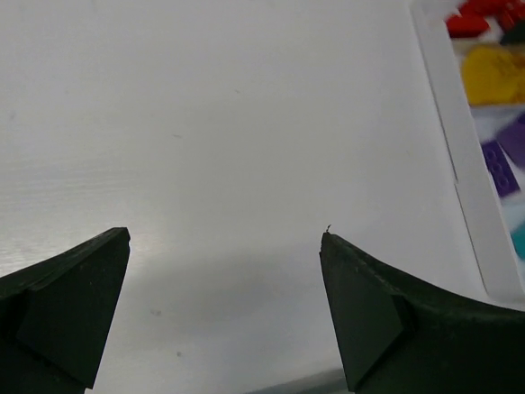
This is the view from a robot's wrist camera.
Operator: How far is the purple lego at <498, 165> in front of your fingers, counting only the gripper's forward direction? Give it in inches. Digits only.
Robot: 7.3
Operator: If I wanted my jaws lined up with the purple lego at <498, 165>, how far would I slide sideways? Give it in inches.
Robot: right: 11.2
